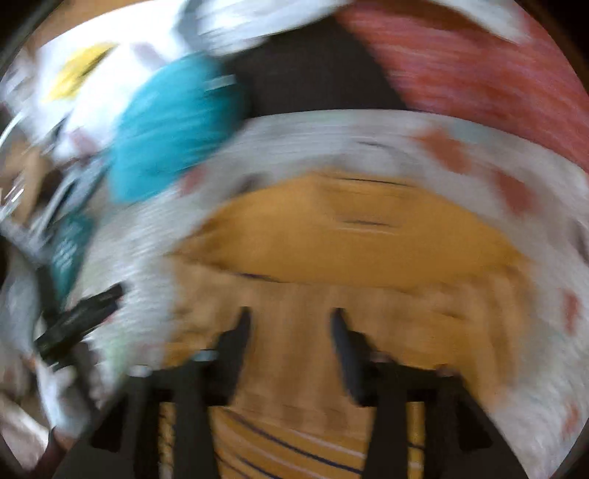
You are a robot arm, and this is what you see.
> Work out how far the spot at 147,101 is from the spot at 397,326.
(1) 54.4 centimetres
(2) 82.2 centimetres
(1)
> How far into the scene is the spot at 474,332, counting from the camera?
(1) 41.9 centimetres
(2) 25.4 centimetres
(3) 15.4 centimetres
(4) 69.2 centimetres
(3)
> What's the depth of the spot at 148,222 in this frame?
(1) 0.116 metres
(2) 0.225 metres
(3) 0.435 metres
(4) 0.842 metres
(3)
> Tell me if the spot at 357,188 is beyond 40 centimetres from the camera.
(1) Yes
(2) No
(2)
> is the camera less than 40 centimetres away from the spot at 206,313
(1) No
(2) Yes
(2)
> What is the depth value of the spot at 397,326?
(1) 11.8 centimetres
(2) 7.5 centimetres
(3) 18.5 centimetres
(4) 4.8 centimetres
(3)
